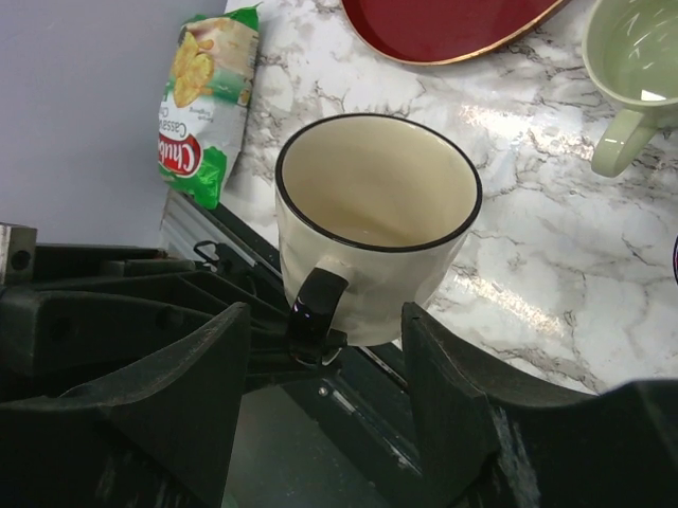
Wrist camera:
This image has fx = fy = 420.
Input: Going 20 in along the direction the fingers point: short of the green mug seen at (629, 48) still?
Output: No.
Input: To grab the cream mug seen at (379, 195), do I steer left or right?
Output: Right.
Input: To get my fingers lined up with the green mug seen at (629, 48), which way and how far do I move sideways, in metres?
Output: 0.214 m to the right.
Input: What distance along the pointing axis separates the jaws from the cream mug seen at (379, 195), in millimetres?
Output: Roughly 85 mm.
